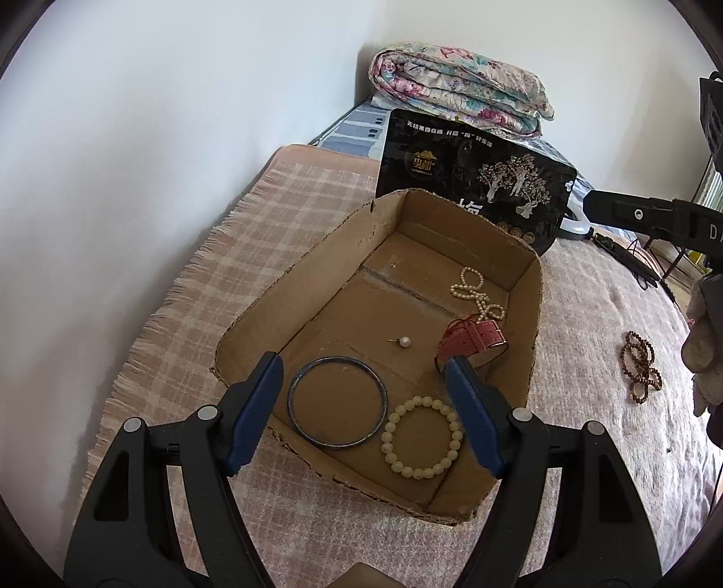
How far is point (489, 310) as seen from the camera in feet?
0.855

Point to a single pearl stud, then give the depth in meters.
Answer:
(403,341), 0.227 meters

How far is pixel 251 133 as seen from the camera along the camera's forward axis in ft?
1.124

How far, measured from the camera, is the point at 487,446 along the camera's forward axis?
0.219 ft

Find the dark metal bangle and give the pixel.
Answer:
(337, 402)

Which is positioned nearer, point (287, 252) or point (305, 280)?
point (305, 280)

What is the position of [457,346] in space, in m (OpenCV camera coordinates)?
(0.064, 0.035, 0.179)

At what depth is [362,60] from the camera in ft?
2.595

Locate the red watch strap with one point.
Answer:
(474, 339)

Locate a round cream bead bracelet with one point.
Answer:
[422, 436]

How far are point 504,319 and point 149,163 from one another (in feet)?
1.237

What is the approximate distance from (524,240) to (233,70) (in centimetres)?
42.4

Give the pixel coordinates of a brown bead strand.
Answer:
[639,372]

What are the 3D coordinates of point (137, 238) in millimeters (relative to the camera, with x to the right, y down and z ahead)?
(-209, -50, 196)

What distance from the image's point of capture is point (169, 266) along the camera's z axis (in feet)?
0.831

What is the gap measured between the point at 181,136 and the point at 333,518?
1.172 feet

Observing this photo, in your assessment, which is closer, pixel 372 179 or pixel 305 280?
pixel 305 280

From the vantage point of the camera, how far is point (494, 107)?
0.814 metres

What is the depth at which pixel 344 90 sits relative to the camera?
717 mm

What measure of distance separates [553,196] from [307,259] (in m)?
0.294

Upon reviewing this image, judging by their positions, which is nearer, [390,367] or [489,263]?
[390,367]

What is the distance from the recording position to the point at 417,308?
0.830 ft
